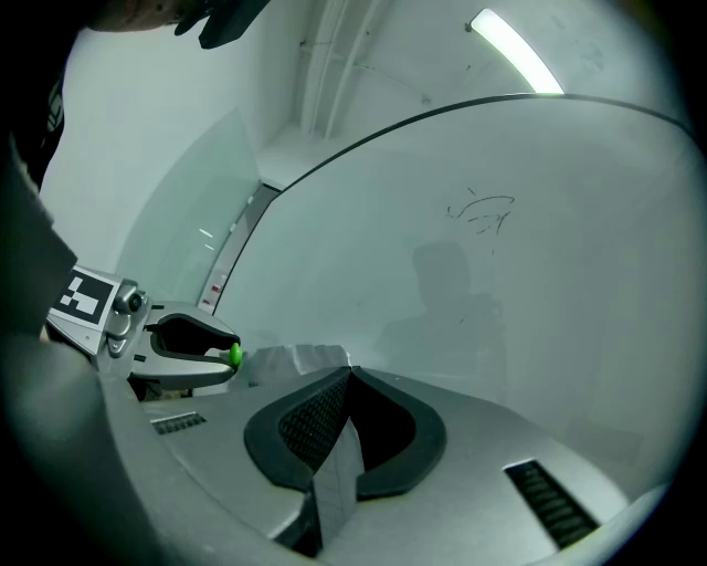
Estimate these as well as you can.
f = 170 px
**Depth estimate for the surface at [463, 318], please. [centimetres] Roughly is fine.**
8

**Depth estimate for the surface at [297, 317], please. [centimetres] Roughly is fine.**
18

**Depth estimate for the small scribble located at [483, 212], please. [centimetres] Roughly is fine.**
10

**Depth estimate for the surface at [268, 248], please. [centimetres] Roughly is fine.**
35

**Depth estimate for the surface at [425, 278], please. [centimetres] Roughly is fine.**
11

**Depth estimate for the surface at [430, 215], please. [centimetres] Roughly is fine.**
13

